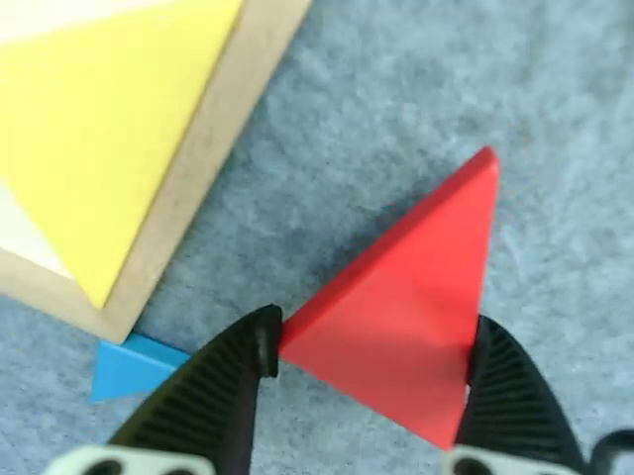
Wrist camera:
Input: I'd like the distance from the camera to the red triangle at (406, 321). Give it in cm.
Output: 10.2
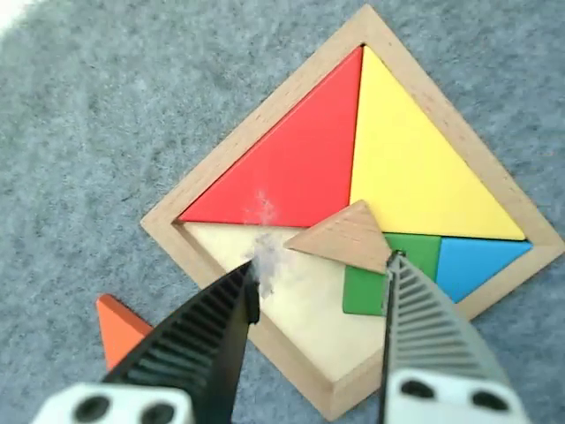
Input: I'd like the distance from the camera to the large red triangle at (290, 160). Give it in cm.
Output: 15.3
